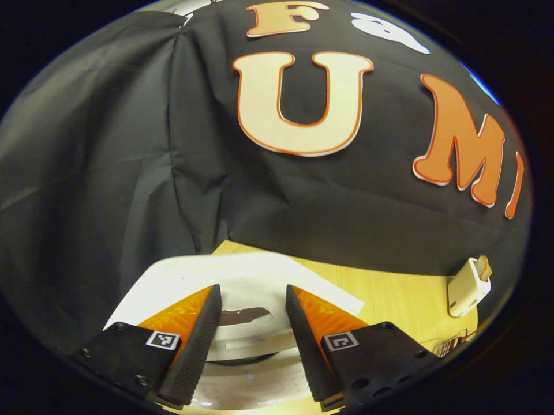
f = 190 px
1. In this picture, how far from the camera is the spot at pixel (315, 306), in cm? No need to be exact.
11
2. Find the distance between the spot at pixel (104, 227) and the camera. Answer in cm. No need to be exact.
28
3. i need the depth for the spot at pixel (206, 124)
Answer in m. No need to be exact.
0.29
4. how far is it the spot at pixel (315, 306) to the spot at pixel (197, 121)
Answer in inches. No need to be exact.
14
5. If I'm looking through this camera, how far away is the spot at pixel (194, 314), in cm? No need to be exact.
9
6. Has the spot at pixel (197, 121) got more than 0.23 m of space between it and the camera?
Yes.
